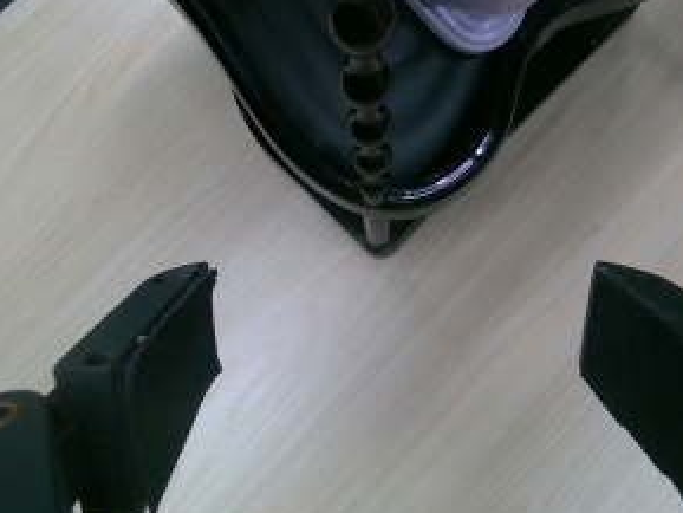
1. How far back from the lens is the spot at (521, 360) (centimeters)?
The spot at (521, 360) sits about 32.8 cm away.
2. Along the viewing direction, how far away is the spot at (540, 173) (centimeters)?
35.1 cm.
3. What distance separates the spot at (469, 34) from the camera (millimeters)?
237 mm from the camera.
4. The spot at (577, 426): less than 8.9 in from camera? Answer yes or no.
No.
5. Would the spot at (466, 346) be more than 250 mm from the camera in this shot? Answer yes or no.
Yes.
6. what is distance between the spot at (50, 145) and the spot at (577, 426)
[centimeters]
41.5 cm or so.
